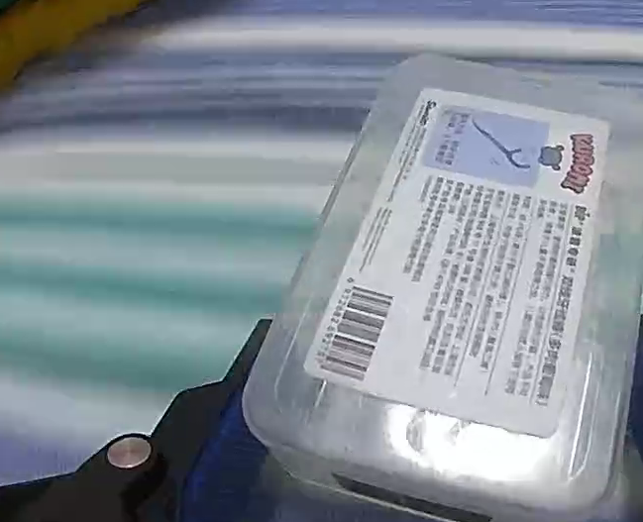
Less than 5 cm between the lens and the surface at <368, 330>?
no
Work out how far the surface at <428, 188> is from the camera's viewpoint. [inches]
4.2 in
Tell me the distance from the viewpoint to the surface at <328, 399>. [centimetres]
9.1 cm
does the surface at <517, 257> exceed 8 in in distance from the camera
no
